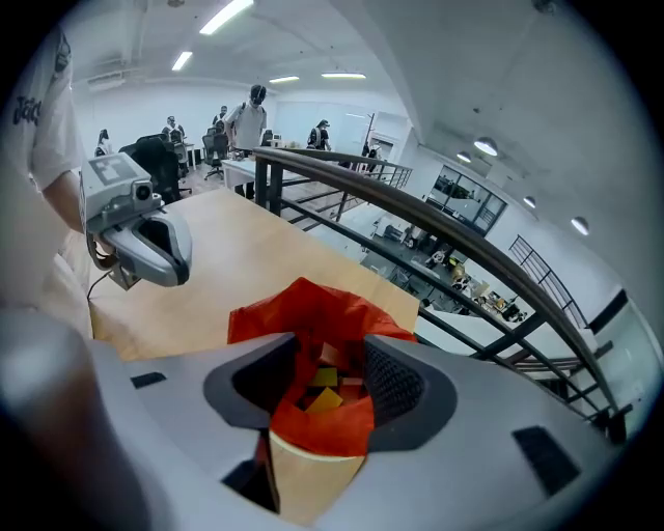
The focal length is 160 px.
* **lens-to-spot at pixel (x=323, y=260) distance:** 505 millimetres
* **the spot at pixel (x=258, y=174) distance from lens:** 810 millimetres
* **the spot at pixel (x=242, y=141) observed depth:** 1505 millimetres
